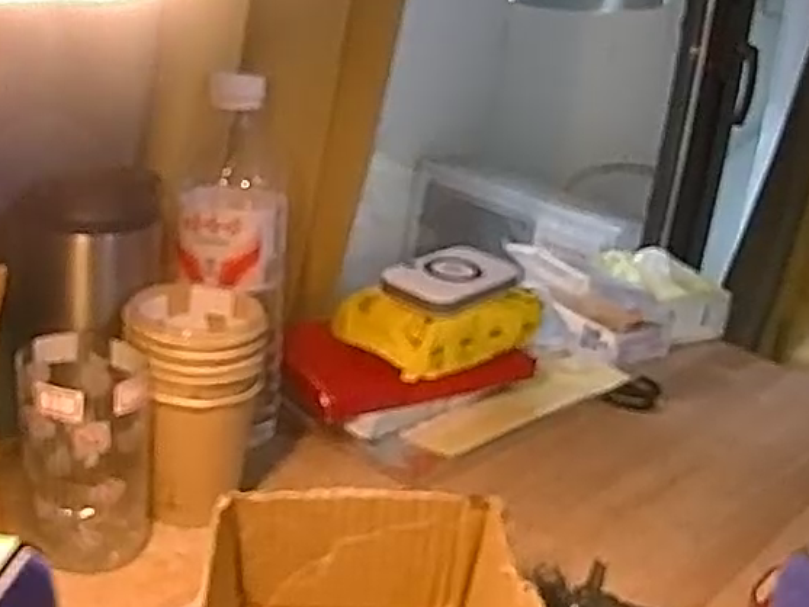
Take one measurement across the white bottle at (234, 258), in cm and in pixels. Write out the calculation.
True span ≈ 6.2 cm
Edge pixels: (179, 258), (285, 258)
Span in the image = 285 - 179 = 106 px
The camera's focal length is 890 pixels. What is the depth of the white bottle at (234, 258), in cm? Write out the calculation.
Distance from the camera = focal length × true span / span in the image = 890 × 6.2 / 106 = 52.1 cm
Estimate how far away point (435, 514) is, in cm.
38.8
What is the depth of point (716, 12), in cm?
117.7
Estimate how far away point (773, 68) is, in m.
1.280
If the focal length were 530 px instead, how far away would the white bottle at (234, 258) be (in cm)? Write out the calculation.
Distance from the camera = focal length × true span / span in the image = 530 × 6.2 / 106 = 31.0 cm
